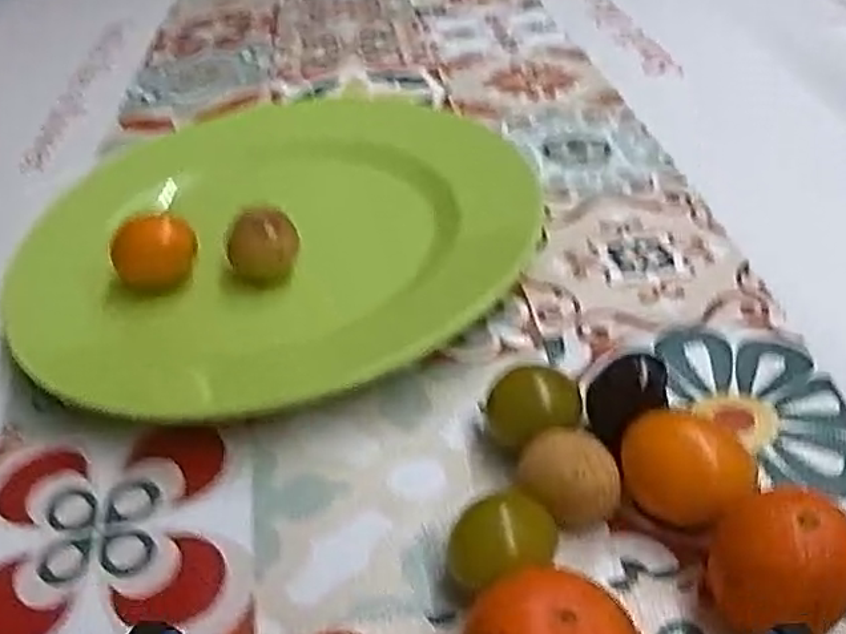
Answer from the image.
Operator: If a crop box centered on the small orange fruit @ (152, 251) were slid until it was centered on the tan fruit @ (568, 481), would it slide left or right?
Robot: right
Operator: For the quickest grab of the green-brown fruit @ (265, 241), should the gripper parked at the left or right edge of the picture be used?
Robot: left
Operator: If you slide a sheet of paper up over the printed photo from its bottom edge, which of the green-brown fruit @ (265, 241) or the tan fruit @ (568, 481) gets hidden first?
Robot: the tan fruit
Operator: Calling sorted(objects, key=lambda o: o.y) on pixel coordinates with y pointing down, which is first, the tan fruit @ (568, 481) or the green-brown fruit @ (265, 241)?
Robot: the green-brown fruit
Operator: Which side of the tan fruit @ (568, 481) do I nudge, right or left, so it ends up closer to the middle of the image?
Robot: right
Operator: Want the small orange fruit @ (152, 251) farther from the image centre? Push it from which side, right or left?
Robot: right
